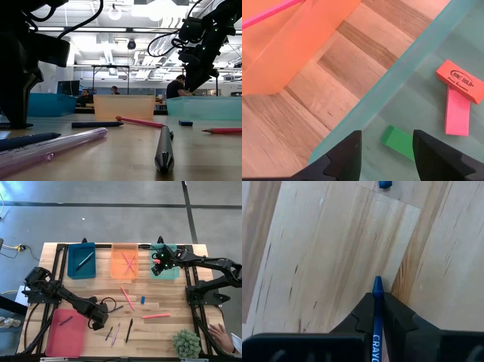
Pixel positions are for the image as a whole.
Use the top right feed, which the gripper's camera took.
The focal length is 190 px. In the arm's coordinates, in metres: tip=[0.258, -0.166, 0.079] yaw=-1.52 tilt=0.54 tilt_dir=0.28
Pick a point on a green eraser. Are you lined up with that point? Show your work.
Green eraser: at (398, 143)
Going straight down, the gripper lands at: (393, 137)
Offset right in the picture: about 0.005 m
Offset up in the picture: about -0.006 m
Picture right, in the arm's axes = (cos(yaw), sin(yaw)) = (cos(-1.52), sin(-1.52)) = (0.051, -0.999)
Picture up, in the arm's axes = (-sin(yaw), cos(yaw)) = (0.999, 0.051)
Move = offset right * picture right + offset up * picture up = 0.005 * (0.051, -0.999) + (-0.006) * (0.999, 0.051) = (-0.006, -0.005) m
Target = tip + move = (0.258, -0.166) + (-0.006, -0.005) = (0.252, -0.171) m
Distance to move = sqrt((-0.006)^2 + (-0.005)^2) = 0.008 m
Lined up (within 0.02 m)? 0.008 < 0.02, so yes
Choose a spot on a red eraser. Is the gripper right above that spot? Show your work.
Red eraser: at (463, 82)
Going straight down, the gripper lands at: (393, 137)
Offset right in the picture: about 0.068 m
Offset up in the picture: about 0.053 m
Picture right, in the arm's axes = (cos(yaw), sin(yaw)) = (cos(-1.52), sin(-1.52)) = (0.051, -0.999)
Picture up, in the arm's axes = (-sin(yaw), cos(yaw)) = (0.999, 0.051)
Move = offset right * picture right + offset up * picture up = 0.068 * (0.051, -0.999) + 0.053 * (0.999, 0.051) = (0.056, -0.065) m
Target = tip + move = (0.258, -0.166) + (0.056, -0.065) = (0.314, -0.231) m
Distance to move = sqrt(0.056^2 + (-0.065)^2) = 0.086 m
Lined up (within 0.02 m)? 0.086 >= 0.02, so no
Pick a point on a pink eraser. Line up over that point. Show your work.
Pink eraser: at (456, 112)
Going straight down, the gripper lands at: (393, 137)
Offset right in the picture: about 0.061 m
Offset up in the picture: about 0.024 m
Picture right, in the arm's axes = (cos(yaw), sin(yaw)) = (cos(-1.52), sin(-1.52)) = (0.051, -0.999)
Picture up, in the arm's axes = (-sin(yaw), cos(yaw)) = (0.999, 0.051)
Move = offset right * picture right + offset up * picture up = 0.061 * (0.051, -0.999) + 0.024 * (0.999, 0.051) = (0.027, -0.060) m
Target = tip + move = (0.258, -0.166) + (0.027, -0.060) = (0.285, -0.226) m
Distance to move = sqrt(0.027^2 + (-0.060)^2) = 0.066 m
Lined up before the move (within 0.02 m)? 0.066 >= 0.02, so no
